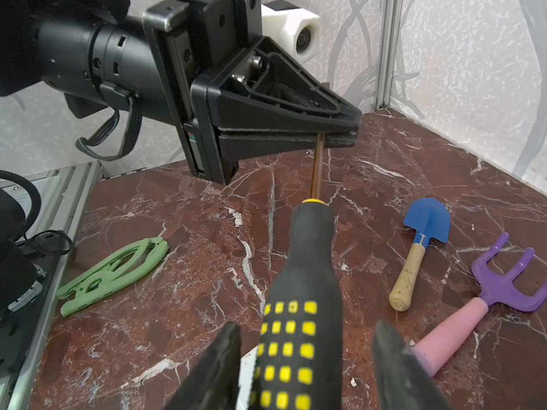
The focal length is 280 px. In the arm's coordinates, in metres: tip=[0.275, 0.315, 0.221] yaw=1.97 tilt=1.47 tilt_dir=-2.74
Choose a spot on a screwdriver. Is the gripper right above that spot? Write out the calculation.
Screwdriver: at (295, 391)
Spot straight below the gripper: (300, 334)
Offset right in the picture ≈ 0.000 m
Offset up in the picture ≈ -0.021 m
Picture right, in the arm's axes = (cos(yaw), sin(yaw)) = (cos(1.97), sin(1.97)) = (-0.389, 0.921)
Picture up, in the arm's axes = (-sin(yaw), cos(yaw)) = (-0.921, -0.389)
Move = offset right × picture right + offset up × picture up = 0.000 × (-0.389, 0.921) + (-0.021) × (-0.921, -0.389) = (0.019, 0.008) m
Goal = tip + move = (0.275, 0.315) + (0.019, 0.008) = (0.294, 0.323) m
Distance to move = √(0.019² + 0.008²) = 0.021 m
Lined up (within 0.02 m)? 0.021 ≥ 0.02, so no
